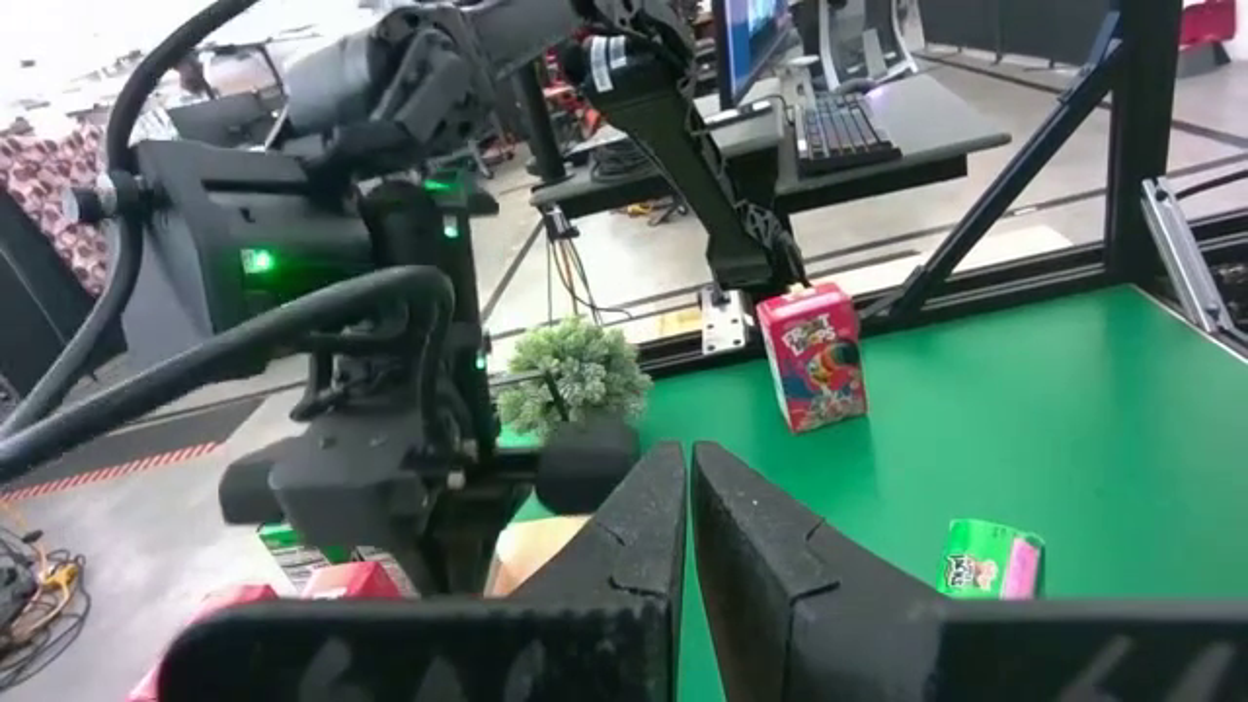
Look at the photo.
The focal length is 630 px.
Input: Please work out how wide the red box seen at (808, 320) is.
Output: 0.079 m
Input: Actual length of the red box seen at (808, 320), please.
Output: 0.127 m
Input: Give me the range from the camera to the red box seen at (808, 320).
Output: 0.533 m
